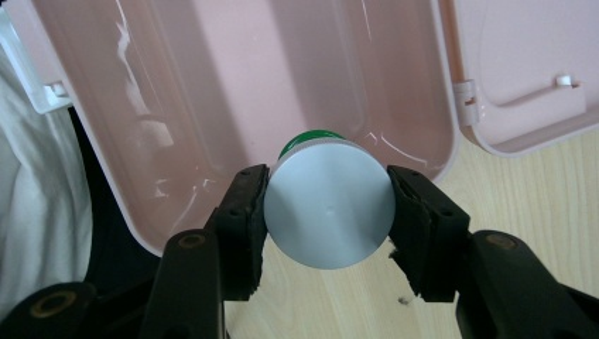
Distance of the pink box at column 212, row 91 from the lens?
247 millimeters
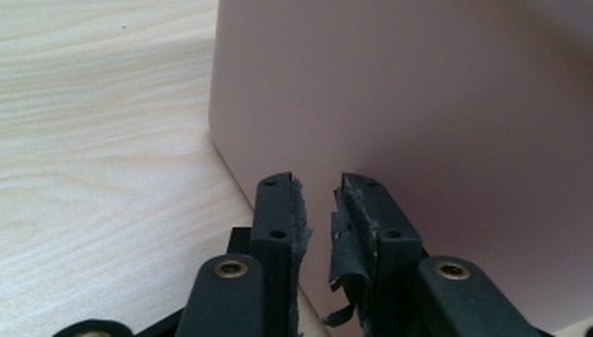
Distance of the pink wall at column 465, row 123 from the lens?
75 millimeters
